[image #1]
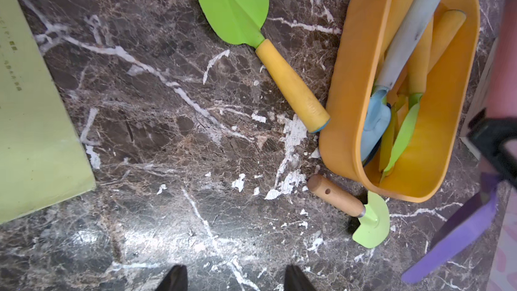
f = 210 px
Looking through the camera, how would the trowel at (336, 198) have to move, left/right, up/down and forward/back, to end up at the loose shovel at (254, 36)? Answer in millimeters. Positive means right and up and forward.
[-104, +160, -44]
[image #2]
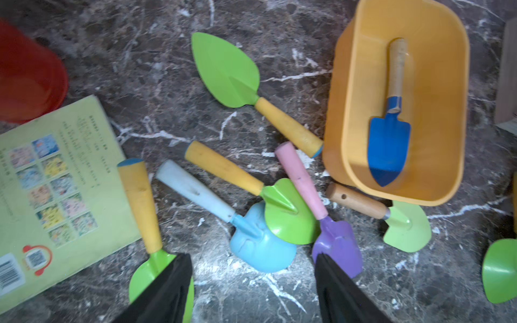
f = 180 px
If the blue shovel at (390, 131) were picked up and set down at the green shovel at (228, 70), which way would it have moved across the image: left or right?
left
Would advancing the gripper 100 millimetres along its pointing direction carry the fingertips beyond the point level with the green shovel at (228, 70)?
No.
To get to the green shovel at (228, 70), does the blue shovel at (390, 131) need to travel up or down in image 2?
up
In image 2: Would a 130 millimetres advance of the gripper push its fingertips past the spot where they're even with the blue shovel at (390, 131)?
No.
